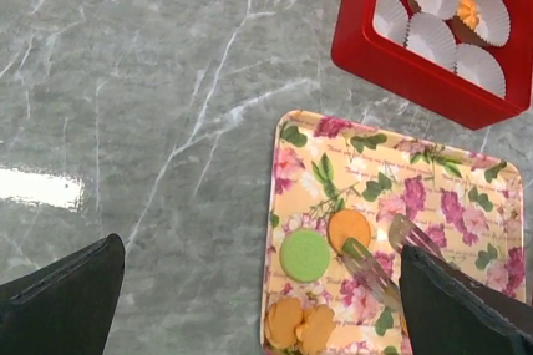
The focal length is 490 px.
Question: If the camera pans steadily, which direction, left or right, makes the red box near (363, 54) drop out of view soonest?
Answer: left

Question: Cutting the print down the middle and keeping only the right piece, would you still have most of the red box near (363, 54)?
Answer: yes

